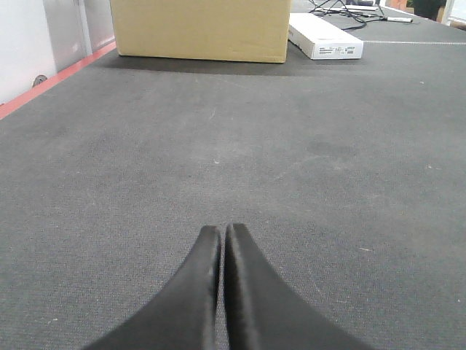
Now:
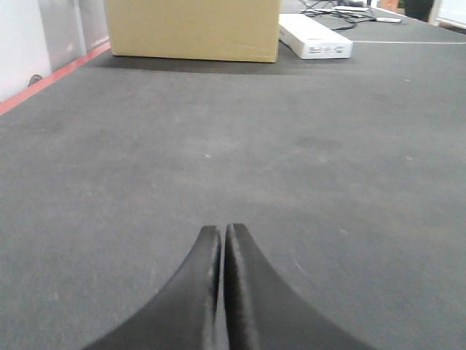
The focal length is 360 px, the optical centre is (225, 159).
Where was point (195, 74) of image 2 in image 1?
[203, 74]
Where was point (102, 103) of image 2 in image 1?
[107, 105]
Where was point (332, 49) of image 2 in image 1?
[343, 49]
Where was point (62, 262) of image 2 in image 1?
[63, 280]
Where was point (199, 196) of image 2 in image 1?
[209, 207]
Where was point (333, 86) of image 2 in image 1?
[346, 88]
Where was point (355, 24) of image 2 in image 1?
[365, 23]
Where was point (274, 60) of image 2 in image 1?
[284, 60]
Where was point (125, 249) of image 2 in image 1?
[130, 265]
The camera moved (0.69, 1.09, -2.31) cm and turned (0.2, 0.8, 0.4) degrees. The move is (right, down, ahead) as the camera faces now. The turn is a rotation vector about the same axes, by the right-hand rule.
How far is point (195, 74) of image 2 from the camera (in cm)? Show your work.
Same point in image 1: (203, 74)
Lens distortion: small
With the camera's turn undone = (203, 74) rotated by (-0.2, -0.8, -0.4) degrees = (197, 75)
Disparity in x = 197 − 195 = 2 px, too small to triangulate
Depth ≈ 87.7 cm
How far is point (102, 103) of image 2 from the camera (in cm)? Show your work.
Same point in image 1: (107, 105)
Lens distortion: small
With the camera's turn undone = (107, 105) rotated by (-0.2, -0.8, -0.4) degrees = (101, 107)
Disparity in y = 107 − 103 = 4 px, too small to triangulate
Depth ≈ 68.9 cm
